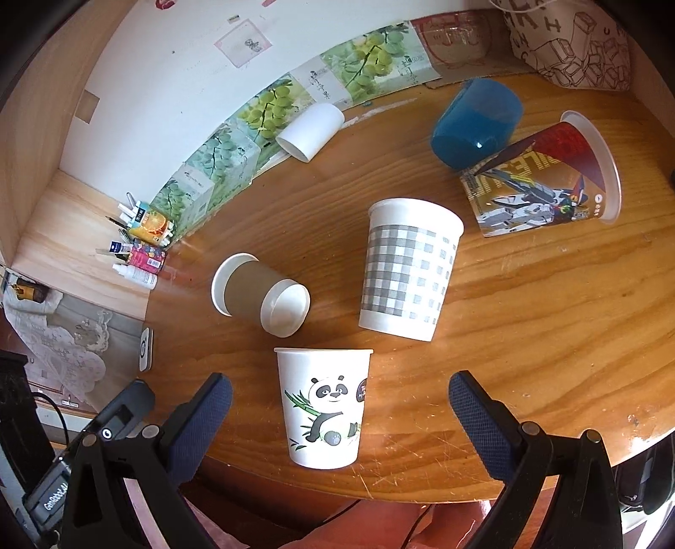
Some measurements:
Depth estimate for the white paper cup at (322, 384), please.
(A) 0.102 m
(B) 0.150 m
(C) 0.221 m
(D) 0.326 m
Answer: (B) 0.150 m
Tell me the width of the printed cup at (247, 290) in the real world.
(A) 0.033 m
(B) 0.052 m
(C) 0.021 m
Answer: (B) 0.052 m
Depth to the printed cup at (247, 290), please.
(A) 0.119 m
(B) 0.223 m
Answer: (B) 0.223 m
Straight-line distance, the white paper cup at (322, 384) to the blue cup at (476, 126)?
(A) 0.232 m
(B) 1.079 m
(C) 0.387 m
(D) 0.646 m
Answer: (A) 0.232 m
